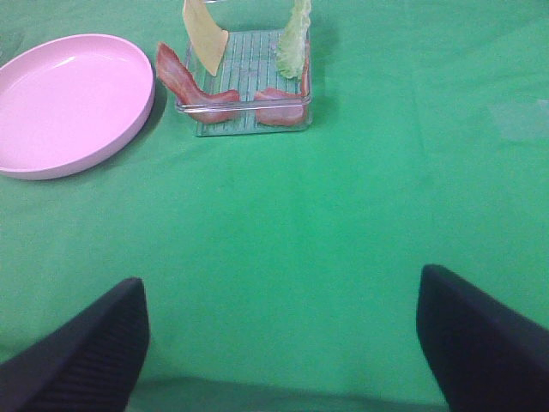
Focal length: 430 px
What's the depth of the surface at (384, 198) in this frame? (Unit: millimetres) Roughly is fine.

380 mm

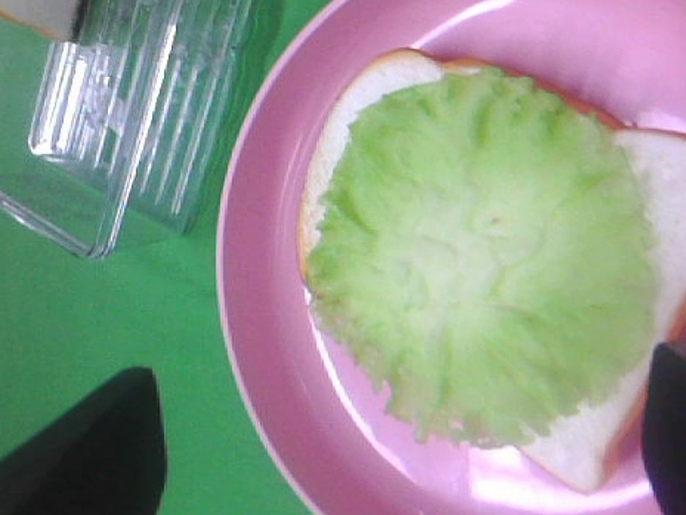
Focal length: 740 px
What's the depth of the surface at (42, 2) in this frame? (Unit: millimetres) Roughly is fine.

338 mm

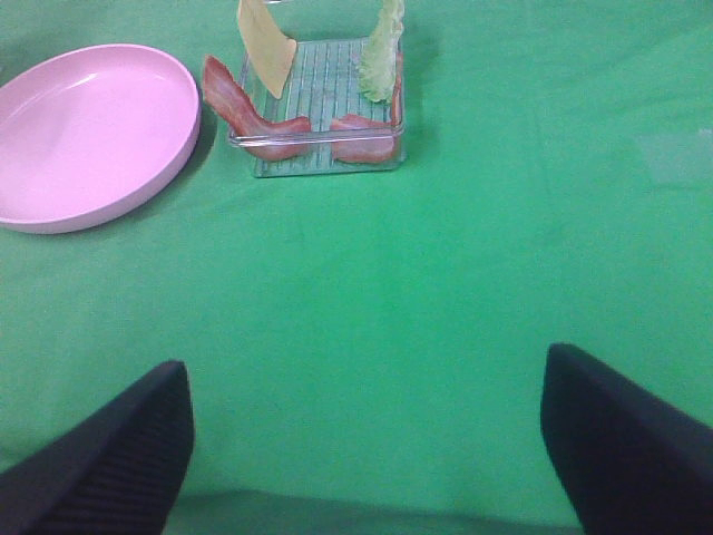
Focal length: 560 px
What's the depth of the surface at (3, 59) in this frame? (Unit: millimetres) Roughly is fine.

581 mm

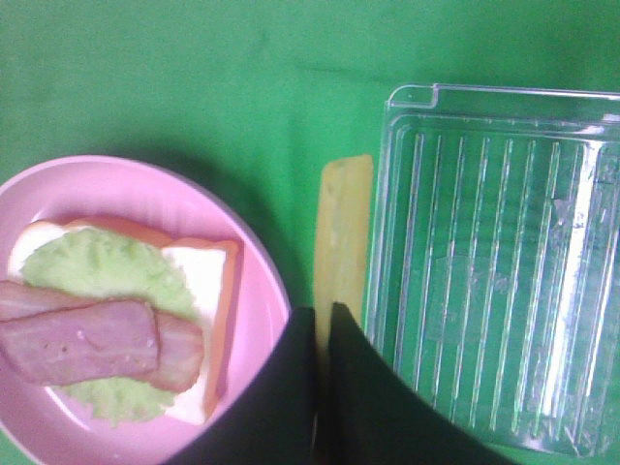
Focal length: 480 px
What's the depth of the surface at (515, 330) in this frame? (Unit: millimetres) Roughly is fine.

263 mm

